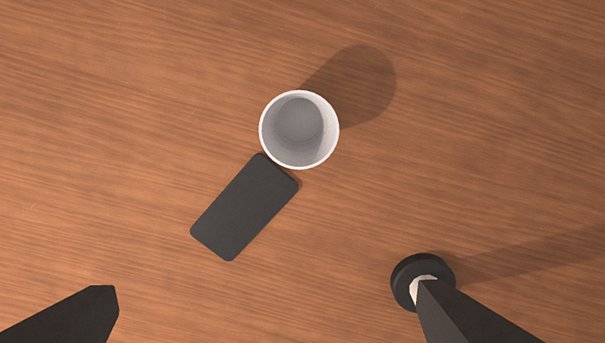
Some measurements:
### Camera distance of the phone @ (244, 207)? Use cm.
50.3 cm.

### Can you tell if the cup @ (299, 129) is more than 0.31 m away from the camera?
Yes.

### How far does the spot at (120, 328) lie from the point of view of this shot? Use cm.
57.1 cm.

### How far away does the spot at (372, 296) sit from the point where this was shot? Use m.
0.555 m.

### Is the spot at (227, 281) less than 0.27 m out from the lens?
No.

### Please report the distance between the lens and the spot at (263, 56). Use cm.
45.2 cm.

